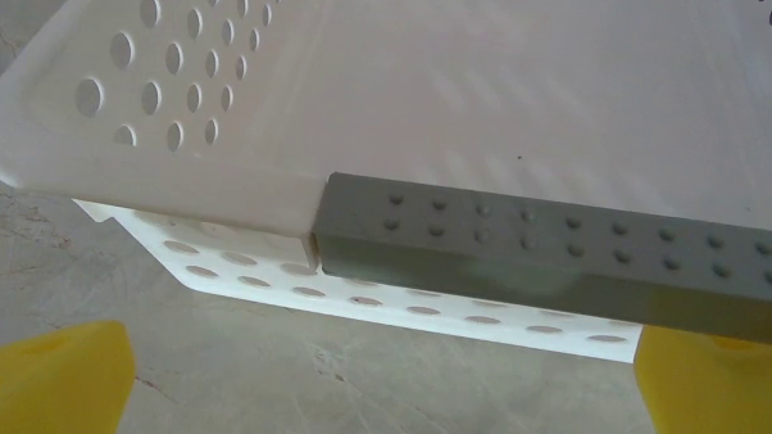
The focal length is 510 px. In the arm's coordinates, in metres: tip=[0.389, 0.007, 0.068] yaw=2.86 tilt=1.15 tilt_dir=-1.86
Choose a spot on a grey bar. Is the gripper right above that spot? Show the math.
Grey bar: pixel (561, 257)
Where the gripper would land: (383, 347)
Offset right in the picture ≈ 0.023 m
Offset up in the picture ≈ 0.000 m
Picture right, in the arm's axes = (cos(yaw), sin(yaw)) = (cos(2.86), sin(2.86)) = (-0.961, 0.278)
Picture up, in the arm's axes = (-sin(yaw), cos(yaw)) = (-0.278, -0.961)
Move = offset right × picture right + offset up × picture up = 0.023 × (-0.961, 0.278) + 0.000 × (-0.278, -0.961) = (-0.022, 0.006) m
Goal = tip + move = (0.389, 0.007) + (-0.022, 0.006) = (0.367, 0.013) m
Length of the move = √((-0.022)² + 0.006²) = 0.023 m
Lined up (within 0.02 m)? 0.023 ≥ 0.02, so no
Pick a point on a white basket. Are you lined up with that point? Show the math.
White basket: pixel (561, 23)
Where the gripper would land: (383, 347)
Offset right in the picture ≈ 0.081 m
Offset up in the picture ≈ 0.153 m
Picture right, in the arm's axes = (cos(yaw), sin(yaw)) = (cos(2.86), sin(2.86)) = (-0.961, 0.278)
Picture up, in the arm's axes = (-sin(yaw), cos(yaw)) = (-0.278, -0.961)
Move = offset right × picture right + offset up × picture up = 0.081 × (-0.961, 0.278) + 0.153 × (-0.278, -0.961) = (-0.120, -0.125) m
Goal = tip + move = (0.389, 0.007) + (-0.120, -0.125) = (0.269, -0.118) m
Length of the move = √((-0.120)² + (-0.125)²) = 0.173 m
Lined up (within 0.02 m)? 0.173 ≥ 0.02, so no
